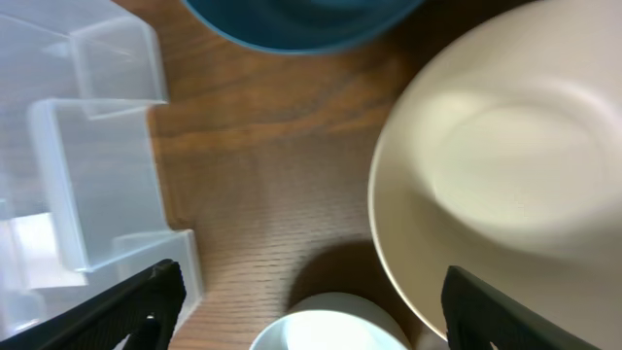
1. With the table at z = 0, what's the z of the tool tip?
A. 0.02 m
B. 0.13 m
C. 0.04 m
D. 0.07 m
B. 0.13 m
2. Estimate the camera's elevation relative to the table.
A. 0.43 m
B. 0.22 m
B. 0.22 m
